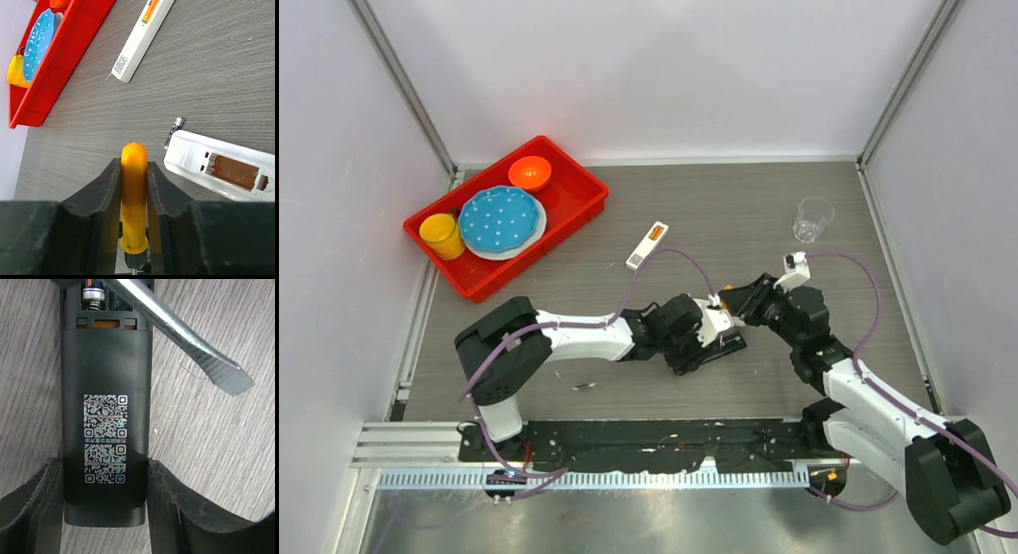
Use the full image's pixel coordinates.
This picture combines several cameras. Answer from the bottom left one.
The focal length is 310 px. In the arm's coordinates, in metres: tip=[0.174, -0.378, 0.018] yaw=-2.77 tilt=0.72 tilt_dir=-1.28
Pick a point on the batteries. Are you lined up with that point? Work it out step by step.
Batteries: at (94, 297)
Where the gripper would land if lowered vertically: (105, 465)
Gap right in the image ≈ -0.005 m
Gap up in the image ≈ 0.074 m
Image right, in the arm's axes = (cos(yaw), sin(yaw)) = (cos(-2.77), sin(-2.77)) = (-0.932, -0.363)
Image up, in the arm's axes = (-sin(yaw), cos(yaw)) = (0.363, -0.932)
Move = gap right × image right + gap up × image up = -0.005 × (-0.932, -0.363) + 0.074 × (0.363, -0.932) = (0.032, -0.067) m
Target = tip + move = (0.174, -0.378) + (0.032, -0.067) = (0.206, -0.445) m
Length of the move = √(0.032² + (-0.067)²) = 0.074 m
Lined up (within 0.02 m)? 0.074 ≥ 0.02, so no
